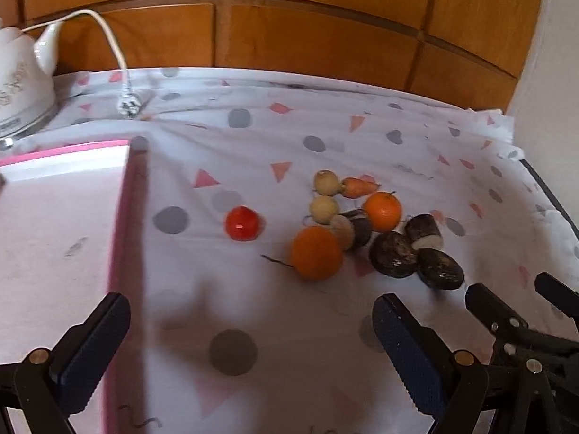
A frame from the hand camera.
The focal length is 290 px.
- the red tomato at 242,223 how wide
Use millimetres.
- 27 mm.
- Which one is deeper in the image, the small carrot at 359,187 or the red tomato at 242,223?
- The small carrot.
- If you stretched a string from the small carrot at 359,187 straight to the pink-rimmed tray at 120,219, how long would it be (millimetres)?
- 222 mm.
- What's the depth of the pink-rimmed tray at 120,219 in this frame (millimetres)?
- 202 mm.
